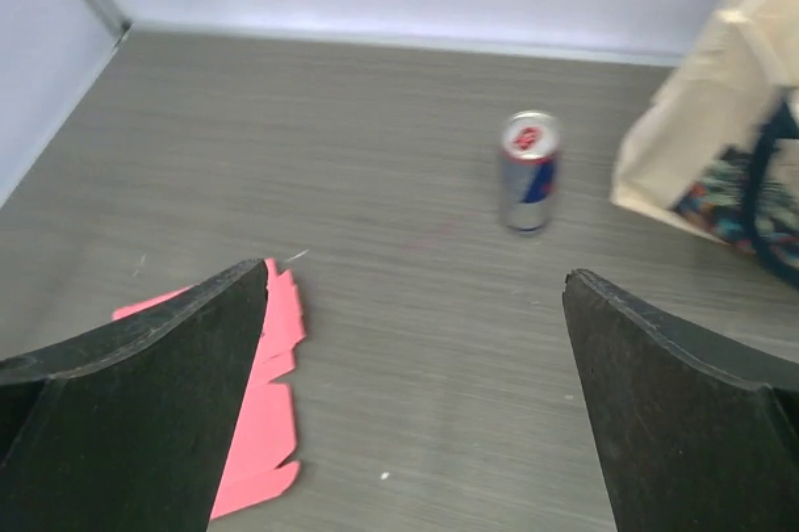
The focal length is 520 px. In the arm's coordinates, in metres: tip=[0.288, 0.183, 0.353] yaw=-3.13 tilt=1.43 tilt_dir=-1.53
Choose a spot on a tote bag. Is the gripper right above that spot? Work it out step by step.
Tote bag: pixel (731, 158)
Spot straight below the gripper: (483, 443)
Error right in the picture: about 0.208 m
Error up in the picture: about 0.182 m
Picture right, in the arm's axes = (cos(yaw), sin(yaw)) = (cos(-3.13), sin(-3.13)) = (-1.000, -0.012)
Picture up, in the arm's axes = (-sin(yaw), cos(yaw)) = (0.012, -1.000)
Move = error right * picture right + error up * picture up = 0.208 * (-1.000, -0.012) + 0.182 * (0.012, -1.000) = (-0.206, -0.184) m
Target = tip + move = (0.288, 0.183) + (-0.206, -0.184) = (0.082, -0.001) m
Length of the move = sqrt((-0.206)^2 + (-0.184)^2) = 0.276 m
Lined up (within 0.02 m)? 0.276 >= 0.02, so no
